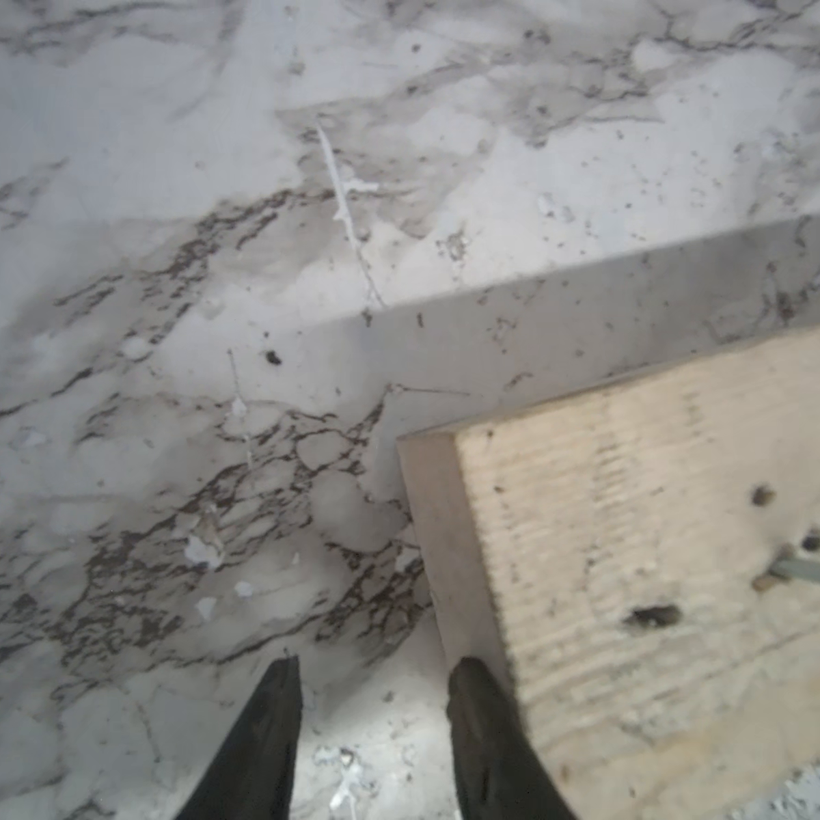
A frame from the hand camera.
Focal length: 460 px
- Robot: what's my move to the block located at (700, 568) in my own frame, on all axes?
A) 0.07 metres to the left, 0.02 metres up, 0.01 metres forward B) 0.07 metres to the left, 0.02 metres down, 0.01 metres forward C) 0.07 metres to the right, 0.02 metres down, 0.01 metres forward D) 0.07 metres to the right, 0.02 metres up, 0.01 metres forward
- D)
